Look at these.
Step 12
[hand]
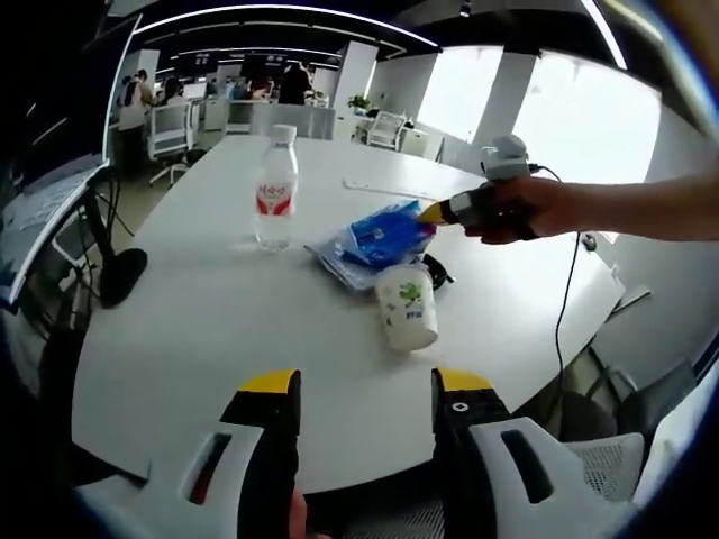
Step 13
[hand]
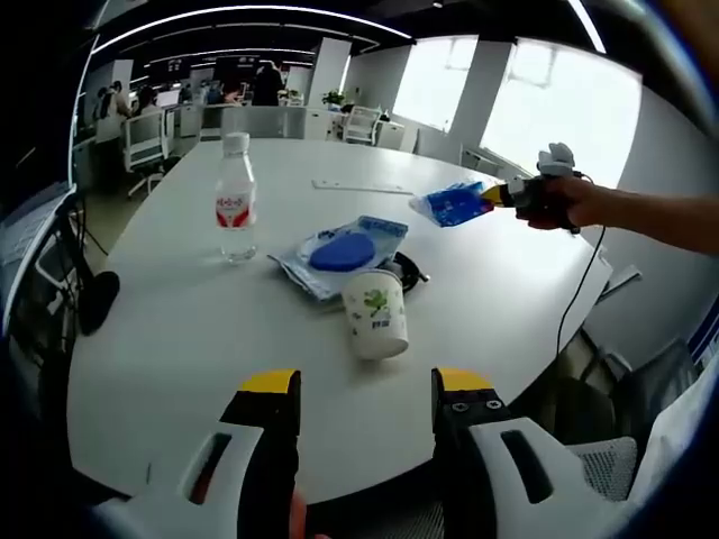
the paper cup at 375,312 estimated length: 9.2 cm.
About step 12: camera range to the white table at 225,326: 21.3 cm.
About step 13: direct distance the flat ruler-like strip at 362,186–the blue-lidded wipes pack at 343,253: 33.6 cm.
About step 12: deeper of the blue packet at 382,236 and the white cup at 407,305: The blue packet.
